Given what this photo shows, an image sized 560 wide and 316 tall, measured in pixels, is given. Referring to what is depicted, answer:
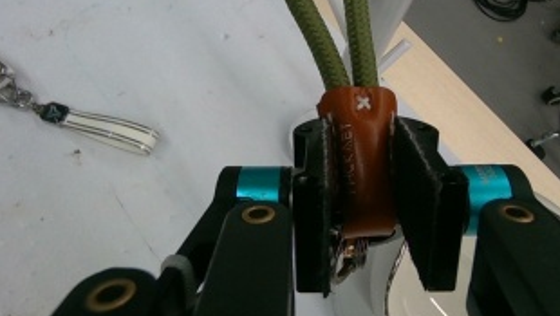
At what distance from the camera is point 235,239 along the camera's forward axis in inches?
2.51

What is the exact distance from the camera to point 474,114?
0.37 metres

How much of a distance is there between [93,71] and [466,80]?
42.33 inches

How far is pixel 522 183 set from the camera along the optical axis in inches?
2.90

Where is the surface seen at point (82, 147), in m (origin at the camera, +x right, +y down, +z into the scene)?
(-0.148, -0.009, 0.313)

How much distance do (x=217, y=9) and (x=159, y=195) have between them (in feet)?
0.59

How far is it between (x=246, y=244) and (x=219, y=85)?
0.29 m

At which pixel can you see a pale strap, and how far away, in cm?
(105, 132), 30.0 cm

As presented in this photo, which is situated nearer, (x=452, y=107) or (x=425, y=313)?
(x=425, y=313)

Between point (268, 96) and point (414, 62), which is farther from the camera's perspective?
point (414, 62)

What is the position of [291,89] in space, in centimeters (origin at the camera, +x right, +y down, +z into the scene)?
(1.1, -6.1, 34.5)

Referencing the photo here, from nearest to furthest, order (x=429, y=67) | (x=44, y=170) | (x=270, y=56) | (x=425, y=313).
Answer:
(x=425, y=313) → (x=44, y=170) → (x=270, y=56) → (x=429, y=67)

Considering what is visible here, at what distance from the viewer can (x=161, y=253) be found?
29.0cm

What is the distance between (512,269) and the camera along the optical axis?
5.5cm

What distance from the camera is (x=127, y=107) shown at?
32.7 cm

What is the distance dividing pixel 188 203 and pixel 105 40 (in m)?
0.16

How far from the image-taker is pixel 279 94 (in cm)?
34.2

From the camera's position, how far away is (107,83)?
333 millimetres
